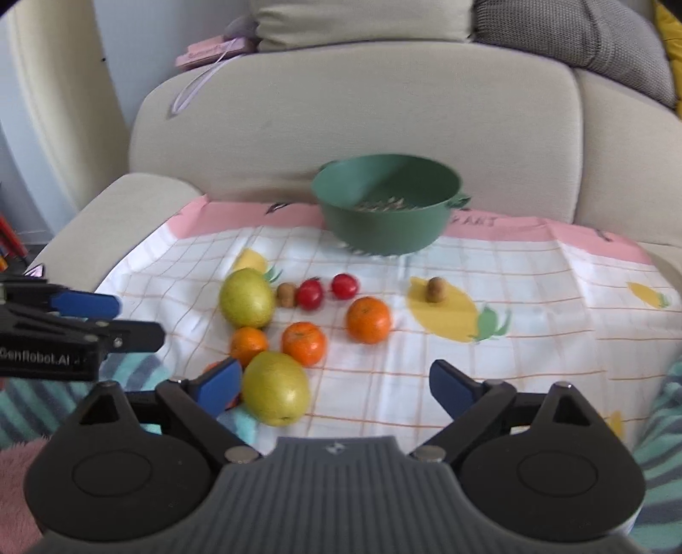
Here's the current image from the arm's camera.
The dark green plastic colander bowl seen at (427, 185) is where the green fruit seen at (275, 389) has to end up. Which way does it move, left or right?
right
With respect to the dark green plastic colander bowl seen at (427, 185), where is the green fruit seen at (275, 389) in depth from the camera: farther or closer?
closer
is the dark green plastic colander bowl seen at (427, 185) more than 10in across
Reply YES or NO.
NO
